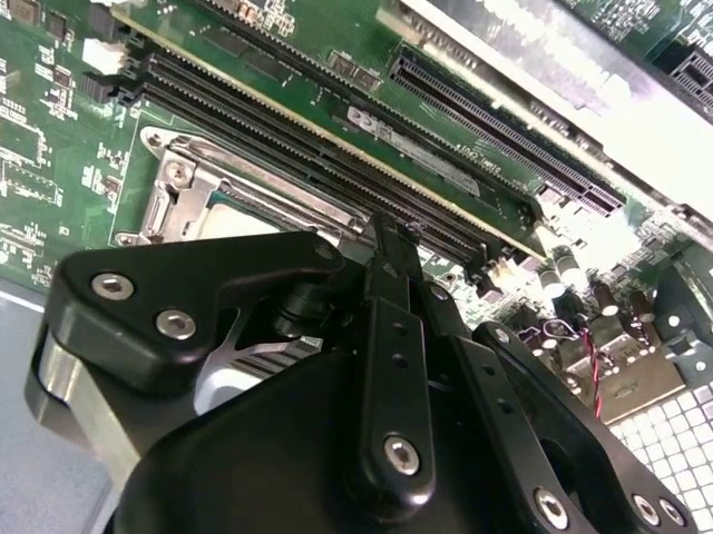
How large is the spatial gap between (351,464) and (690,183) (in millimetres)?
71

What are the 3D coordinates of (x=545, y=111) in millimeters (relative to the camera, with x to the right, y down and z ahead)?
(31, -25, 71)

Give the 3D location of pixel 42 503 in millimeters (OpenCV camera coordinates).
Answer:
(-123, 94, 172)

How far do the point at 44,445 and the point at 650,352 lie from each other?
0.256 meters

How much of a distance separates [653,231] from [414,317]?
0.119 meters

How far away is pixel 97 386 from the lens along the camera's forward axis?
66mm

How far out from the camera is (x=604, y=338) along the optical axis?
0.185m

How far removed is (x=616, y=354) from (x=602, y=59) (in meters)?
0.159

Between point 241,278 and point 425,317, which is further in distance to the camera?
point 425,317

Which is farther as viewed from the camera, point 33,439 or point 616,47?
point 33,439

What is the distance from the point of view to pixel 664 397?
0.554 feet

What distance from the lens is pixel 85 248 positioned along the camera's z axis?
196 mm

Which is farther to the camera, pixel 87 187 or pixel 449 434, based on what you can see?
pixel 87 187

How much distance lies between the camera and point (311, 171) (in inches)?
6.01

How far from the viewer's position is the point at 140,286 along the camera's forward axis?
0.074 metres

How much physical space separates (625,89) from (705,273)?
127 mm

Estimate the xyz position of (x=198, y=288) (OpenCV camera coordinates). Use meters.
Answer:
(-0.028, 0.004, 0.080)

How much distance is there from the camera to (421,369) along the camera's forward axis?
0.272 ft

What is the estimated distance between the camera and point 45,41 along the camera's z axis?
0.450 feet

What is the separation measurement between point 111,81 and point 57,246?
0.103m

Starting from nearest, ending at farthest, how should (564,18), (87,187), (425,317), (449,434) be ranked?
(564,18) < (449,434) < (425,317) < (87,187)

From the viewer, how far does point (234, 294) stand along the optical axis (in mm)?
87

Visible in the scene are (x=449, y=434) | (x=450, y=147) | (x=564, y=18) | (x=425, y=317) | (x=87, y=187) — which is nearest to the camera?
(x=564, y=18)
